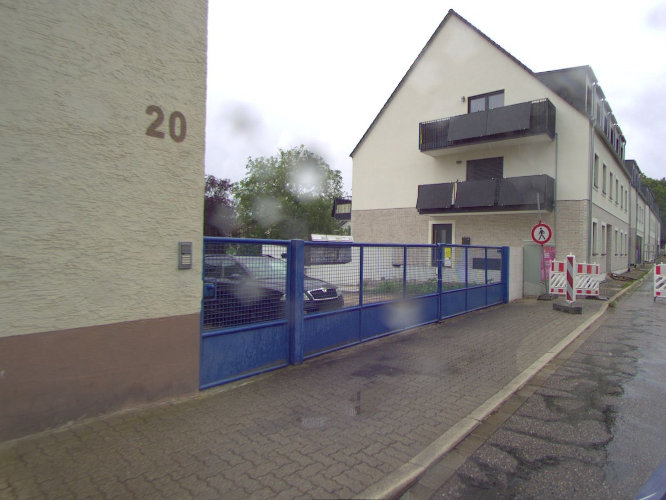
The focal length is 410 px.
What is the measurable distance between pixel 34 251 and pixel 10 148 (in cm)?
70

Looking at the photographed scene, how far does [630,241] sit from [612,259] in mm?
7731

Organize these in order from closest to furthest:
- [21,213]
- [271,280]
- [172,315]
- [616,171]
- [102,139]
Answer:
[21,213] < [102,139] < [271,280] < [172,315] < [616,171]

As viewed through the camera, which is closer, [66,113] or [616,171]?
[66,113]

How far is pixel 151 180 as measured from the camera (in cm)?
376

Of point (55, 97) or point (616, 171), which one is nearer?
point (55, 97)

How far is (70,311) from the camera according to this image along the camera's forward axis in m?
3.27

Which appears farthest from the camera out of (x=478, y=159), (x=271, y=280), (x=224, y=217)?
(x=224, y=217)

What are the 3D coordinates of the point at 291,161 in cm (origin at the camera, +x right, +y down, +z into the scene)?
(-443, -933, 4531)

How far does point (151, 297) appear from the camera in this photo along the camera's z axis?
16.1m

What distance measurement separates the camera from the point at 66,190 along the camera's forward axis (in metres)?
3.26

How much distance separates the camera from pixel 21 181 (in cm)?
307

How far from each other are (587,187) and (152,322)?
15.9m

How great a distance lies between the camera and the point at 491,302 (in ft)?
34.1

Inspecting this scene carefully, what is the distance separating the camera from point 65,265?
10.7 ft

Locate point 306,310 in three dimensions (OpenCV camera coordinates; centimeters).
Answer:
(-46, 104, 745)

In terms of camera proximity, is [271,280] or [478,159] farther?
[478,159]

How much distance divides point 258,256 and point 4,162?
2322 millimetres

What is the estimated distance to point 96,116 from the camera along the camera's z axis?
3388 mm

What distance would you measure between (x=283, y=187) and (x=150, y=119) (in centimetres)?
4326

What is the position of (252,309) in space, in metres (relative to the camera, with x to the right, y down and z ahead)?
(-1.49, 1.07, 7.82)

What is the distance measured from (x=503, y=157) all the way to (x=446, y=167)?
2.72 meters

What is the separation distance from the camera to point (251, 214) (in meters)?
50.1
